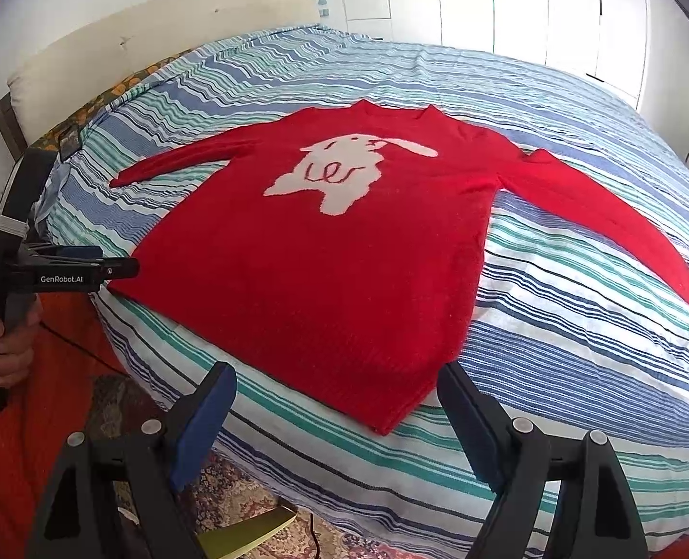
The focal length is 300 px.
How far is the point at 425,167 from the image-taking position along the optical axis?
1.044 ft

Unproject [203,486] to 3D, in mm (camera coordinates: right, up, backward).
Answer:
(-311, -460, -484)

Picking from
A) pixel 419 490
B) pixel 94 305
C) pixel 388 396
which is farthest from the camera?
pixel 94 305

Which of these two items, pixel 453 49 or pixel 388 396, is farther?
pixel 453 49

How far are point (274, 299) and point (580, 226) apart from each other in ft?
1.012

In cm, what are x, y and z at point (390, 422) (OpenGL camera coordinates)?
(2.5, -7.7, -14.5)

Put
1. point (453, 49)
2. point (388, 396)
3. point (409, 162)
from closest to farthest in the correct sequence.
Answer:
point (388, 396) < point (409, 162) < point (453, 49)

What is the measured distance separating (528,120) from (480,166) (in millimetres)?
265

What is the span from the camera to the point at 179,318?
20.9 cm

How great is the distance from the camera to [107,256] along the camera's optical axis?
268mm

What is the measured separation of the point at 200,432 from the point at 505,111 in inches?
25.27

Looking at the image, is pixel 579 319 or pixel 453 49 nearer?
pixel 579 319

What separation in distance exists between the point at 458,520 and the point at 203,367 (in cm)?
18.2

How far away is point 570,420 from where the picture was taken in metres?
0.124

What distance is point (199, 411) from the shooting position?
0.076 m

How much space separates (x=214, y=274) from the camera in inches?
9.26

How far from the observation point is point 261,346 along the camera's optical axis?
18.7 centimetres

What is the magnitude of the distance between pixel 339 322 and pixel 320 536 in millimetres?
511

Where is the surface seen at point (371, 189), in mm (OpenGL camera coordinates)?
(28, 92, -294)

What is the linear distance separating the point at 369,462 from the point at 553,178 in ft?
1.135

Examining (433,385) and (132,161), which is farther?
(132,161)

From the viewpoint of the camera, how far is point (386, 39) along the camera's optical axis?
1.673 m

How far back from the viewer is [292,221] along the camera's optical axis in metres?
0.272
